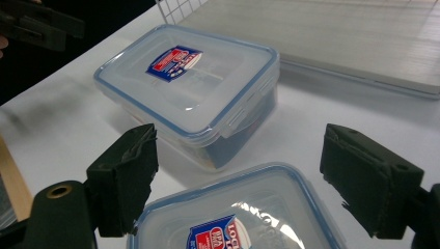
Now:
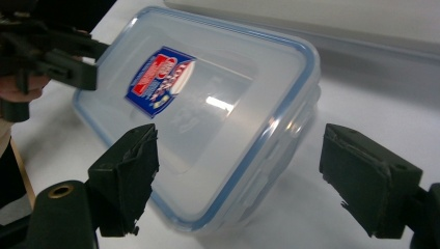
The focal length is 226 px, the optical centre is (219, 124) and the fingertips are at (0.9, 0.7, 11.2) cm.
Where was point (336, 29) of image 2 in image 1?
[291, 56]
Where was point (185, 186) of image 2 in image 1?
[191, 115]
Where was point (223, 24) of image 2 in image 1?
[219, 36]
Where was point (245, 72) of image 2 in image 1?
[234, 60]
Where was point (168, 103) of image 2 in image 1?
[182, 74]
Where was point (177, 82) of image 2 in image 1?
[189, 63]
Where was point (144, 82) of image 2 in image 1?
[163, 63]
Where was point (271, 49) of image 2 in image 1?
[251, 50]
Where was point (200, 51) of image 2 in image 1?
[205, 49]
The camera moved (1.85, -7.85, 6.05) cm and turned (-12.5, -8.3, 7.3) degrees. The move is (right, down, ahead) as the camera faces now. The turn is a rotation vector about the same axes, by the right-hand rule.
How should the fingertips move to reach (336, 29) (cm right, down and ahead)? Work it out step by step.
Match in image 1: (291, 56)
Lens distortion: small
With the camera's turn undone = (291, 56) rotated by (12.5, 8.3, -7.3) degrees = (325, -22)
Parallax in y = -22 − 29 = -51 px
Pixels from centre = -22 − 124 = -146 px
Depth = (focal length × move down − pixels from centre × move ahead) ÷ parallax = (226 × (-7.85) − (-146) × 6.05) ÷ (-51) = (-1774.1 − (-883.3)) ÷ (-51) = -890.8 ÷ (-51) = 17.5 cm
Right of the camera = (x − centre x) × depth ÷ focal length = (336 − 219) × 17.5 ÷ 226 = 9.1 cm
Down from the camera = (y − centre y) × depth ÷ focal length = (29 − 124) × 17.5 ÷ 226 = -7.4 cm
From the fingertips = (right, down, depth) − fingertips = (9.1, -7.4, 17.5) − (0.9, 0.7, 11.2) = (8.2, -8.1, 6.3) cm
If I closed now, would that point be between the fingertips? no
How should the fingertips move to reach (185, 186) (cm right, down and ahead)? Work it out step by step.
Match in image 1: (191, 115)
Lens distortion: small
With the camera's turn undone = (191, 115) rotated by (12.5, 8.3, -7.3) degrees = (219, 66)
Parallax in y = 66 − 186 = -120 px
Pixels from centre = 66 − 124 = -58 px
Depth = (focal length × move down − pixels from centre × move ahead) ÷ parallax = (226 × (-7.85) − (-58) × 6.05) ÷ (-120) = (-1774.1 − (-350.9)) ÷ (-120) = -1423.2 ÷ (-120) = 11.9 cm
Right of the camera = (x − centre x) × depth ÷ focal length = (185 − 219) × 11.9 ÷ 226 = -1.8 cm
Down from the camera = (y − centre y) × depth ÷ focal length = (186 − 124) × 11.9 ÷ 226 = 3.3 cm
From the fingertips = (right, down, depth) − fingertips = (-1.8, 3.3, 11.9) − (0.9, 0.7, 11.2) = (-2.7, 2.6, 0.7) cm
If I closed now, would that point be between the fingertips? no
